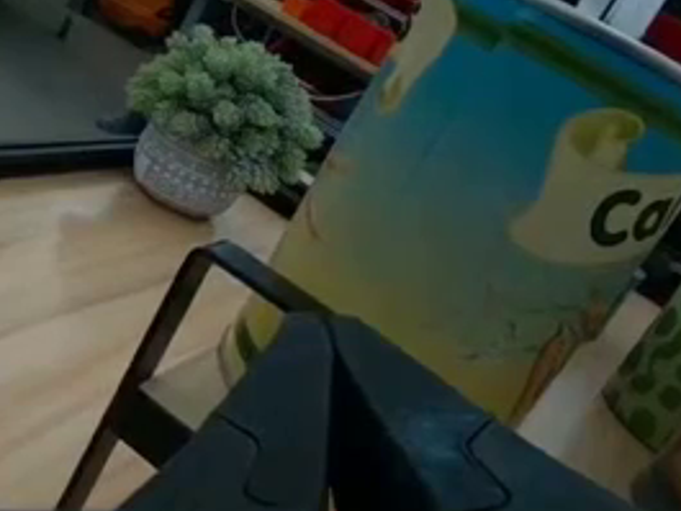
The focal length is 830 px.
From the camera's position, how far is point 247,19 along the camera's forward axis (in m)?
3.315

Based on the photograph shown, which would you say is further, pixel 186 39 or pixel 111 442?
pixel 186 39

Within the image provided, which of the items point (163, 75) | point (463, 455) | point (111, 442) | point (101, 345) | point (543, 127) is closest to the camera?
point (463, 455)

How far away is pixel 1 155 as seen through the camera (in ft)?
1.774

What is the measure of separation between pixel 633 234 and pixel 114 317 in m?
0.367

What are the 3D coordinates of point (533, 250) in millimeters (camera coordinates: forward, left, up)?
(152, -34, 1)

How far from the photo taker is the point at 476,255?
15.2 cm

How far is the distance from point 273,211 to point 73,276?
32.3 centimetres

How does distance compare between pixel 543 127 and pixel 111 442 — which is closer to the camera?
pixel 543 127

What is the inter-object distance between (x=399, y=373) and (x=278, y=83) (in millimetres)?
583

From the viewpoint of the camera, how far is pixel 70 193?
0.583 m

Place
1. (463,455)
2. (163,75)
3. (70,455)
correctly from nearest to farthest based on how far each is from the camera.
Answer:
(463,455)
(70,455)
(163,75)

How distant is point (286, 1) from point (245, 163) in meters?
2.544

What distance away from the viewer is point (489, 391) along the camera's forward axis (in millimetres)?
162

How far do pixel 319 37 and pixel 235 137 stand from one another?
2.379 meters

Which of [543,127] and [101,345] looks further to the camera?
[101,345]

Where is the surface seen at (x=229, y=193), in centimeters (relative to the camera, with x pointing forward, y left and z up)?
(65.2, 8.8, 4.9)

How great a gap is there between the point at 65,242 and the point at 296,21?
8.335 ft

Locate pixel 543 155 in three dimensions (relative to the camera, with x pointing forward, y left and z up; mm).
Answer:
(146, -34, 17)

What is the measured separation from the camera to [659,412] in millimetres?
721

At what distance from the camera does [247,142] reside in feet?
2.060

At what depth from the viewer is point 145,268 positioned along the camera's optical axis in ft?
1.783

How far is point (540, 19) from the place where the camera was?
0.142 meters
